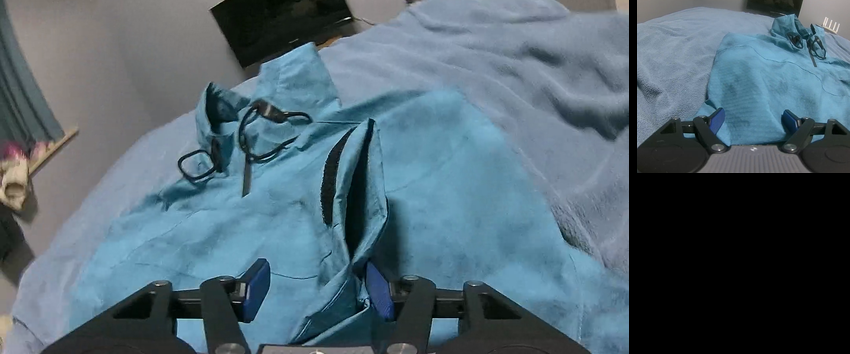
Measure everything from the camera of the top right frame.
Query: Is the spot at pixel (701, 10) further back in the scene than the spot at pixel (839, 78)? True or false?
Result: True.
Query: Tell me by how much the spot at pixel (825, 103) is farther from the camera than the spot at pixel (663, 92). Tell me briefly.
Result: 3.5cm, approximately.
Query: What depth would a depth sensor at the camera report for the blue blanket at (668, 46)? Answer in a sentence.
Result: Its depth is about 28.8cm.
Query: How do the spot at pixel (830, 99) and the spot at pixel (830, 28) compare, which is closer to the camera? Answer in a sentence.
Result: The spot at pixel (830, 99) is in front.
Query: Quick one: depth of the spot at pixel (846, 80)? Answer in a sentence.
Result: Its depth is about 29.7cm.
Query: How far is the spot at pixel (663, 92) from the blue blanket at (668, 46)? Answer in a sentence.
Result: They're about 17.3cm apart.
